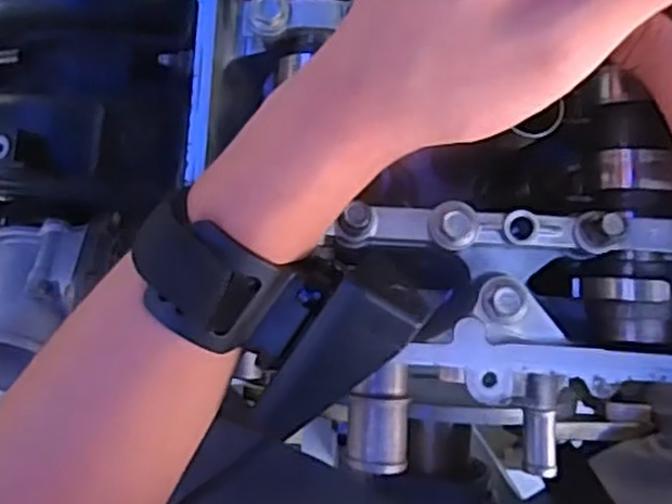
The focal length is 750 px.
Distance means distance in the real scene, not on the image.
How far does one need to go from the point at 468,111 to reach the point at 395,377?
22.8cm

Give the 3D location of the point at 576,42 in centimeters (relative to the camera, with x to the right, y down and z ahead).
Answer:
(6.4, -5.6, 20.0)

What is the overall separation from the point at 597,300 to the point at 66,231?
0.275 metres

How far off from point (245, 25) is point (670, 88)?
170mm

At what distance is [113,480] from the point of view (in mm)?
271

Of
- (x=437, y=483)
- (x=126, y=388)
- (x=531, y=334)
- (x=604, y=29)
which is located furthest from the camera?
(x=437, y=483)

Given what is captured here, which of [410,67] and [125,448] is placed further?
[125,448]

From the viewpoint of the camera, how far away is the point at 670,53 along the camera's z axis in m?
0.263

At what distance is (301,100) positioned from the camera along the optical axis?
0.773 ft

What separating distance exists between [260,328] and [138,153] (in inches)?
6.61

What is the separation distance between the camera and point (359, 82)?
0.225 metres

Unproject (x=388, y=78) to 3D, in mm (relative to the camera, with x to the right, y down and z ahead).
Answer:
(15, -52, 219)

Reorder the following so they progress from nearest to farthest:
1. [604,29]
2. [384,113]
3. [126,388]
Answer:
1. [604,29]
2. [384,113]
3. [126,388]

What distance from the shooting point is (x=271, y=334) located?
26.5 centimetres

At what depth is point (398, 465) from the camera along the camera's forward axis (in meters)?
0.415

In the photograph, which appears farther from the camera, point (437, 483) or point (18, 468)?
point (437, 483)

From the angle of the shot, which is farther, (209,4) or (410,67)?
(209,4)

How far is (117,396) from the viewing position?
0.252m

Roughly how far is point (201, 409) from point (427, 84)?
141mm

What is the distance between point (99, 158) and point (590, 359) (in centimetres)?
24.6

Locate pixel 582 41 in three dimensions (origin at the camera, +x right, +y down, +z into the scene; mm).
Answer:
(65, -57, 200)

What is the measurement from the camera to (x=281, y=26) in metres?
0.313

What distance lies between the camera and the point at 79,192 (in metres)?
0.385
